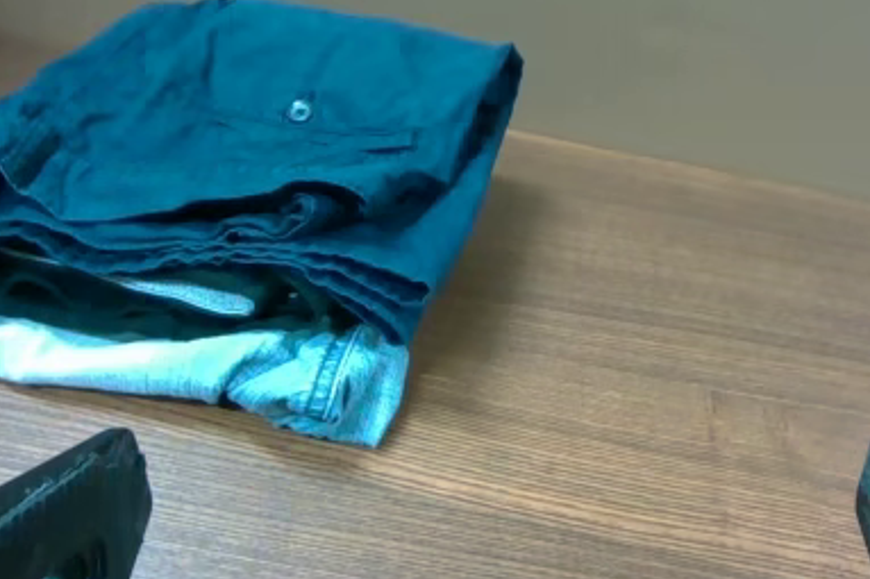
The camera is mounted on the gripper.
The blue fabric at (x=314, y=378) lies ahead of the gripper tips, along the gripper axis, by 16.3 centimeters.
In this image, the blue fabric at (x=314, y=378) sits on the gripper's left.
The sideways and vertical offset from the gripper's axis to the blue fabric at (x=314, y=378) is 7.8 centimeters to the left and 11.9 centimeters down.
